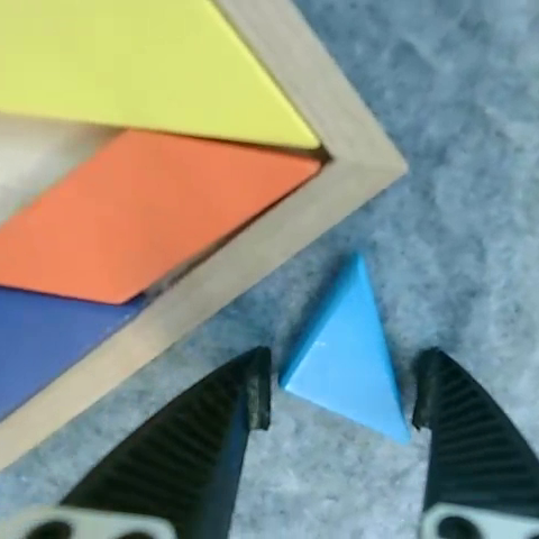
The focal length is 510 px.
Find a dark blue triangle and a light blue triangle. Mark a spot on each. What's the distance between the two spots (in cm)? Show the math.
Dark blue triangle: at (5, 341), depth ≈ 10.5 cm
Light blue triangle: at (339, 367), depth ≈ 11.0 cm
Gap across the image ≈ 7.0 cm
Depth gap = 11.0 − 10.5 = 0.5 cm
Total distance = √(gap across the image² + depth gap²) = √(7.0² + 0.5²) = 7.0 cm
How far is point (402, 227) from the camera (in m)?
0.105
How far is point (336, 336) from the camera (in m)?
0.107
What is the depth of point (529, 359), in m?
0.117
